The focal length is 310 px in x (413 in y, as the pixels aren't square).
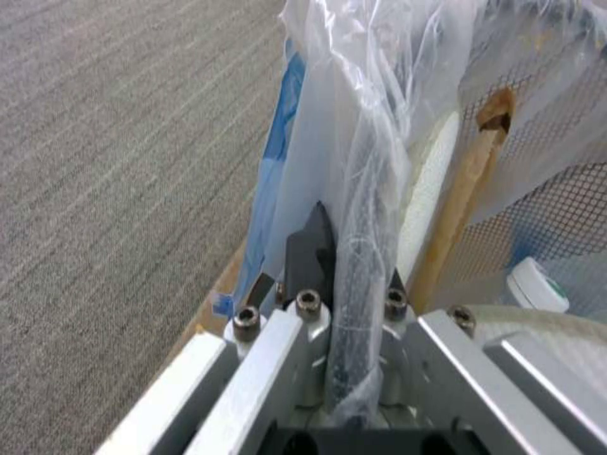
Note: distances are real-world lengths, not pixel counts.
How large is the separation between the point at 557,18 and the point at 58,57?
915mm

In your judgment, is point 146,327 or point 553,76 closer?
point 553,76

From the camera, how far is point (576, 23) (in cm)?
14.8

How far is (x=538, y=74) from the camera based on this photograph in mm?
160

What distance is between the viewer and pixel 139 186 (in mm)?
593

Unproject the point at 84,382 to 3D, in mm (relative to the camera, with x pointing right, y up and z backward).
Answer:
(-308, -159, -427)

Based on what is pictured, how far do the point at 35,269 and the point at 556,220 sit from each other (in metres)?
0.651

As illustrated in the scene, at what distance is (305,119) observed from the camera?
0.138 m

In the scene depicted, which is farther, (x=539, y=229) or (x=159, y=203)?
(x=159, y=203)

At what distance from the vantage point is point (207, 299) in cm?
51.0

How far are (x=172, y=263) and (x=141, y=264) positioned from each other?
0.168 feet

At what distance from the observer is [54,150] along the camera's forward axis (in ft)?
1.930

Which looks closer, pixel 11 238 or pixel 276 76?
pixel 11 238

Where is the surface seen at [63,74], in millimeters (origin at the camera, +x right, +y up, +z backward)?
(-540, 264, -682)

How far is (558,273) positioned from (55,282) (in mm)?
622

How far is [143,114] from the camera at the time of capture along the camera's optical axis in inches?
26.81

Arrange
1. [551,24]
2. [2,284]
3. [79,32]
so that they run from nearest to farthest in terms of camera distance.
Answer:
[551,24] → [2,284] → [79,32]

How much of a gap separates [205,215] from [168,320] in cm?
16.8

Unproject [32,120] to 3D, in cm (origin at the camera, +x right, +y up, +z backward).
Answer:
(-54.4, 16.7, -60.9)

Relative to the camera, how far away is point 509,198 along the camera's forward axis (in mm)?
189

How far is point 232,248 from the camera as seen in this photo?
1.879 ft

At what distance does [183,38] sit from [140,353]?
0.664 m

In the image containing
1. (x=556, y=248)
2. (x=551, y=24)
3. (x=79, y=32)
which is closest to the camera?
(x=551, y=24)
